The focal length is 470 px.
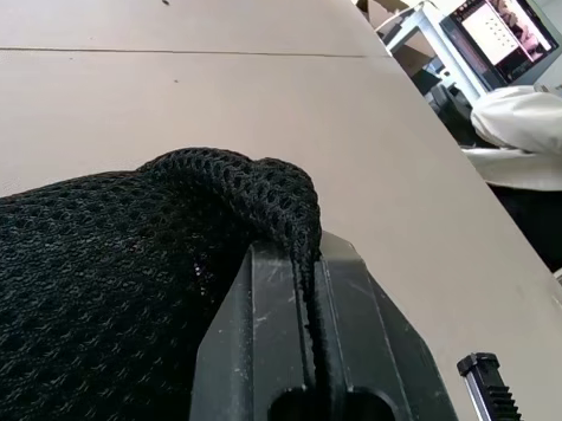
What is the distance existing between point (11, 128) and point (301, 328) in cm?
14.6

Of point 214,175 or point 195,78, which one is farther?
point 195,78

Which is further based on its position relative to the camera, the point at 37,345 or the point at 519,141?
the point at 519,141

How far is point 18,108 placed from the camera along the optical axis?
0.548 ft

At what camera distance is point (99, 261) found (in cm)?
8.7

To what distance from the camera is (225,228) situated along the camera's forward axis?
10.1 centimetres

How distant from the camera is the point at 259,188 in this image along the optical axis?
0.083 meters

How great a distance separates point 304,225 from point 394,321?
20mm

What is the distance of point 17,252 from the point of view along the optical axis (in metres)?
0.083

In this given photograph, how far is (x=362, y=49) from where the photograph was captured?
1.708 feet

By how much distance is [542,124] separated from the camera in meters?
0.930

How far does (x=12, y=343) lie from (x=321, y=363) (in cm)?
5.1

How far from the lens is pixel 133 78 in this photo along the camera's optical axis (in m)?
0.222

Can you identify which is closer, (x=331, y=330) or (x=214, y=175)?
(x=331, y=330)

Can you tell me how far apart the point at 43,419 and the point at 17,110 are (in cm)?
13.4

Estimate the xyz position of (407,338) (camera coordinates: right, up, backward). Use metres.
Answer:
(0.017, -0.018, -0.065)

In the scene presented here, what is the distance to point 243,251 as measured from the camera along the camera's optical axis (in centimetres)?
10.0

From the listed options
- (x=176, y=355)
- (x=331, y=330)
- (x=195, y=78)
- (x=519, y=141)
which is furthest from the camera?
(x=519, y=141)

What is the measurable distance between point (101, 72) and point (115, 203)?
0.135m

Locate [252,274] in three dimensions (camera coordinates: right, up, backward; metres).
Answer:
(-0.004, -0.010, -0.070)

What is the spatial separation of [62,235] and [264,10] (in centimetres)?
34.3

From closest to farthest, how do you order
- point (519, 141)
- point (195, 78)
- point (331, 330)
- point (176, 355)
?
point (331, 330) < point (176, 355) < point (195, 78) < point (519, 141)

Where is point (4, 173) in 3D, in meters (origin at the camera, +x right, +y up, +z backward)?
(-0.093, 0.013, -0.149)
